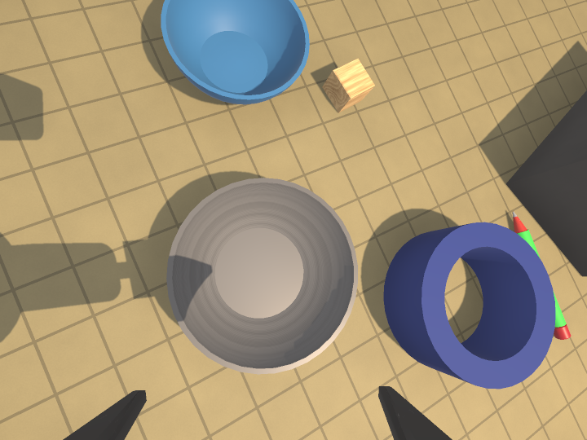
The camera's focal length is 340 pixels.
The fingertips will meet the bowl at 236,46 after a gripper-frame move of 3 centimeters to the left, 16 centimeters up and 18 centimeters forward.
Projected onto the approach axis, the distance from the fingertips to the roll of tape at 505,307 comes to 14 centimeters.
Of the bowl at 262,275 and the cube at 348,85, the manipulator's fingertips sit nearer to the bowl.
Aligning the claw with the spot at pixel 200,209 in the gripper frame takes 4 centimeters to the left and 5 centimeters up.
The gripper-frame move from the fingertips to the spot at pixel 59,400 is 13 centimeters to the left, 6 centimeters down and 7 centimeters forward.
